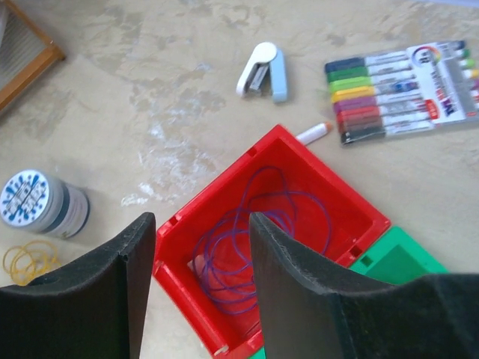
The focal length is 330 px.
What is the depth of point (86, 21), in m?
0.477
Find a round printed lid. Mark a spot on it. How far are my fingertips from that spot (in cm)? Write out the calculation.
Where the fingertips would meet: at (201, 217), depth ~ 15.0 cm
Round printed lid: at (23, 200), depth ~ 32.5 cm
Forward = object depth - fingertip depth = 32.5 - 15.0 = 17.5 cm
Right of the fingertips ~ -18.1 cm
Down from the fingertips ~ 0.0 cm
Straight-line distance = sqrt(forward**2 + right**2 + down**2) = sqrt(17.5**2 + (-18.1)**2 + 0.0**2) = 25.2 cm
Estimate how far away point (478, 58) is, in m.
0.337
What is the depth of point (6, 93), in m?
0.435
